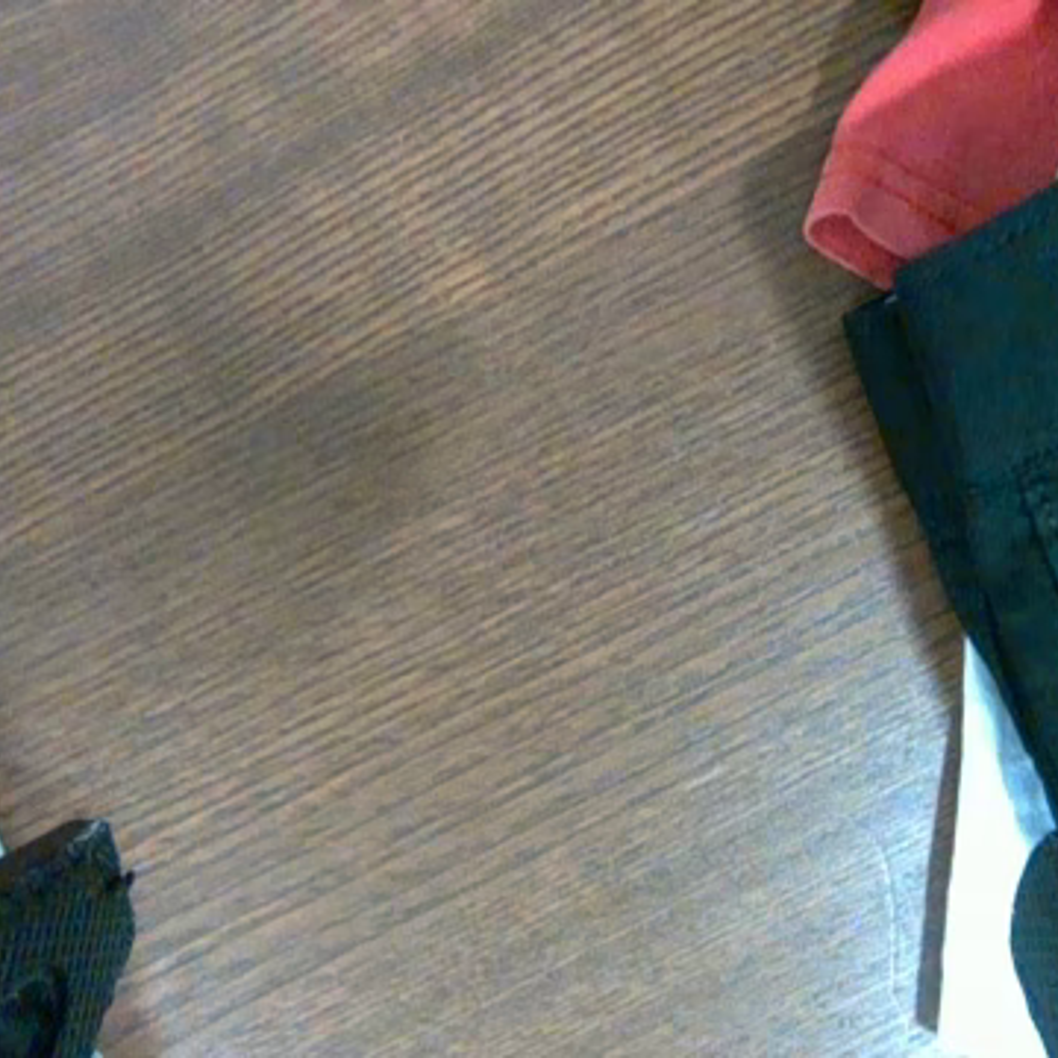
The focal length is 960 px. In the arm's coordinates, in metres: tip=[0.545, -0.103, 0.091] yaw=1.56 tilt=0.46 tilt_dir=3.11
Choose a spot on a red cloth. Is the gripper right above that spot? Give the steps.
Red cloth: at (962, 113)
Where the gripper would land: (566, 715)
Offset right in the image ≈ 0.074 m
Offset up in the image ≈ 0.117 m
Image right, in the arm's axes = (cos(yaw), sin(yaw)) = (cos(1.56), sin(1.56)) = (0.011, 1.000)
Image up, in the arm's axes = (-sin(yaw), cos(yaw)) = (-1.000, 0.011)
Move = offset right · image right + offset up · image up = 0.074 · (0.011, 1.000) + 0.117 · (-1.000, 0.011) = (-0.116, 0.075) m
Target = tip + move = (0.545, -0.103) + (-0.116, 0.075) = (0.429, -0.028) m
Length of the move = √((-0.116)² + 0.075²) = 0.138 m
Lined up (within 0.02 m)? 0.138 ≥ 0.02, so no
